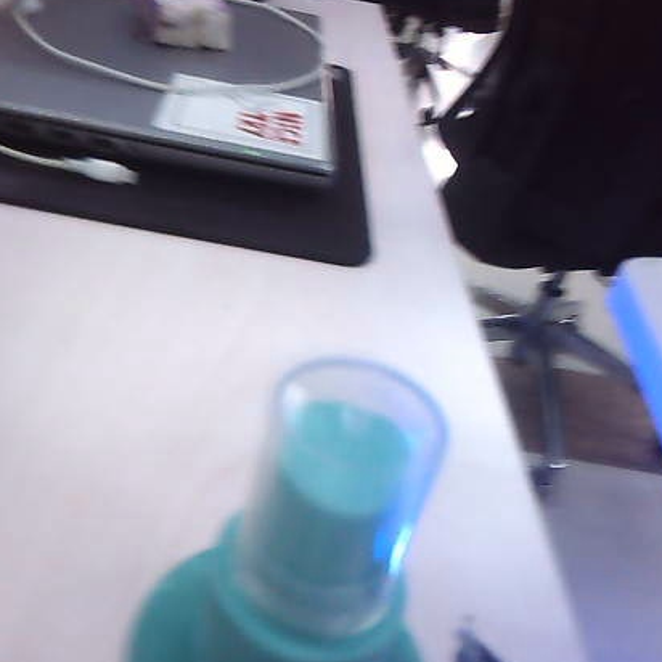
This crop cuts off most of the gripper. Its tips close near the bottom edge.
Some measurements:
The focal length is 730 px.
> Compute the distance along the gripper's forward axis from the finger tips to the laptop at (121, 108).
approximately 33.4 centimeters
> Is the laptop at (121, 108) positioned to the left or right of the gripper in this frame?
left
